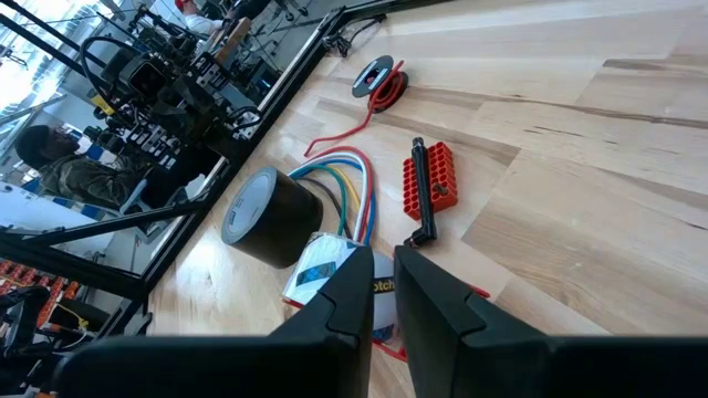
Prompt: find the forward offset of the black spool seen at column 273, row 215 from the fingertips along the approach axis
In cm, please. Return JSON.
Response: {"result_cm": 25.6}

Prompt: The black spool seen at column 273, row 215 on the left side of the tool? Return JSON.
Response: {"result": true}

